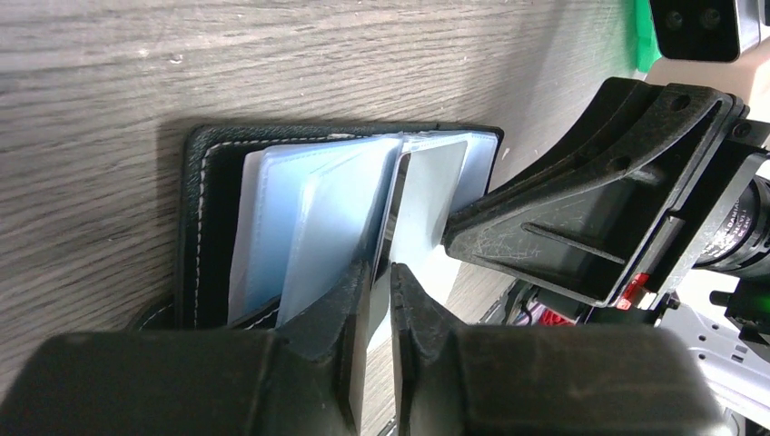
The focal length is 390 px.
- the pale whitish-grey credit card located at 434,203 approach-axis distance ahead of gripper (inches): 1.1
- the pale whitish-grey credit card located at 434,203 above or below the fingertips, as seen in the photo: above
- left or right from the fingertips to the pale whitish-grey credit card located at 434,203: right
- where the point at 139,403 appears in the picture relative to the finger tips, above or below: below
